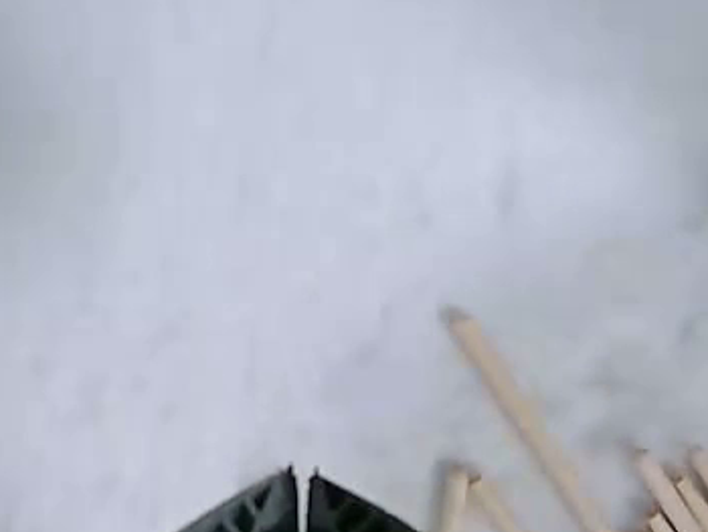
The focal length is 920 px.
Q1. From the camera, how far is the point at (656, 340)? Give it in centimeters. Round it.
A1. The point at (656, 340) sits about 21 cm away.

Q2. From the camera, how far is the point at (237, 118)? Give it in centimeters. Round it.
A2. The point at (237, 118) sits about 20 cm away.

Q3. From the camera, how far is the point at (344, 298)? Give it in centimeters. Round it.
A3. The point at (344, 298) sits about 21 cm away.

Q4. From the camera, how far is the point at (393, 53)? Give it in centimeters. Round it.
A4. The point at (393, 53) sits about 20 cm away.

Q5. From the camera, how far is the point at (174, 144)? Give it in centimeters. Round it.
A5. The point at (174, 144) sits about 20 cm away.

